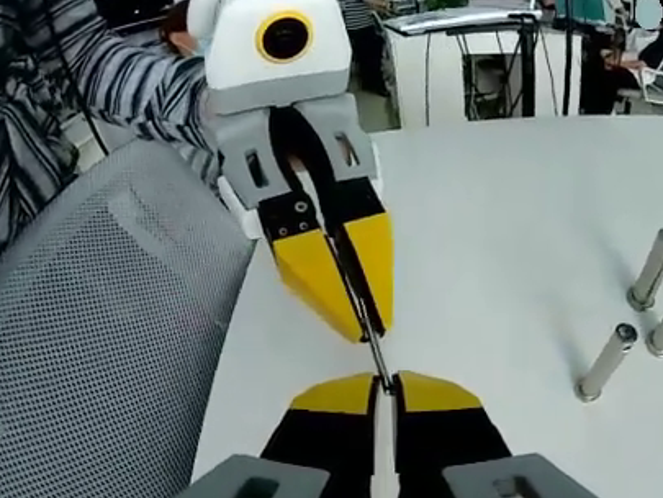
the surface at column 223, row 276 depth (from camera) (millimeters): 321
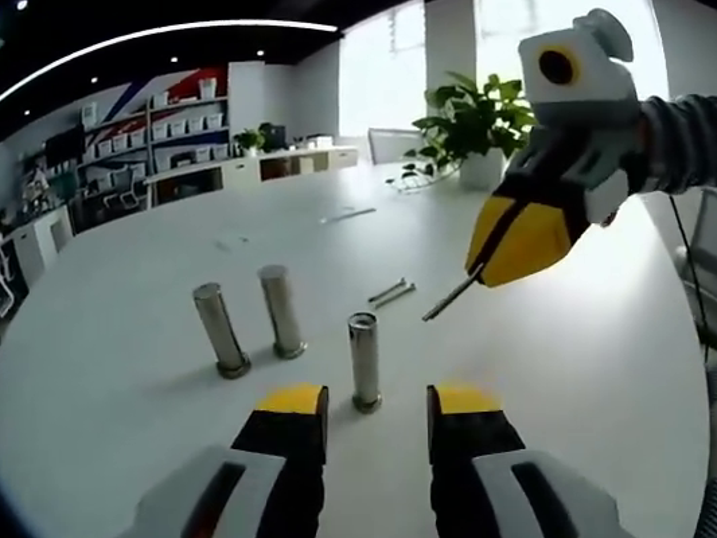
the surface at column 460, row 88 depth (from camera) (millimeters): 657
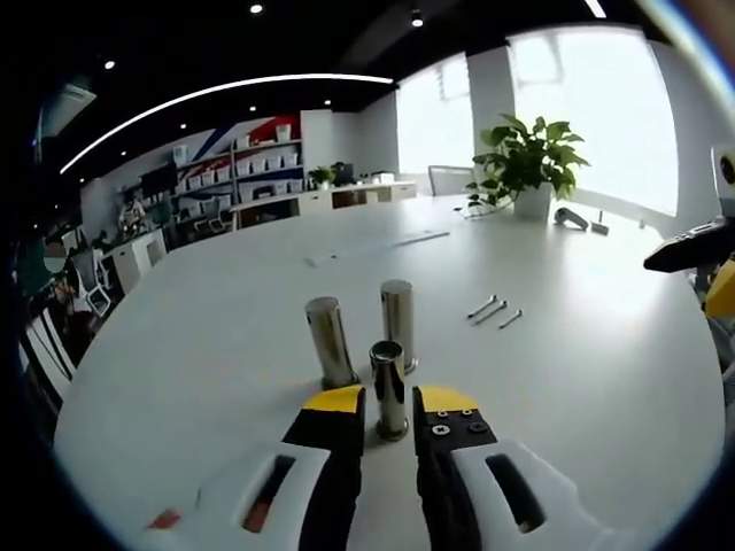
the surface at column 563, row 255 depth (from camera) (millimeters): 368
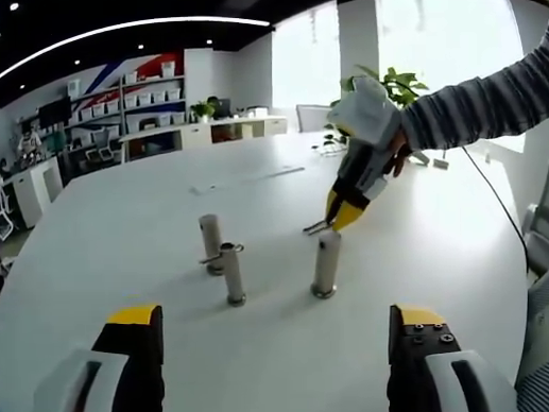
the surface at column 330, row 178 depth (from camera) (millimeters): 529
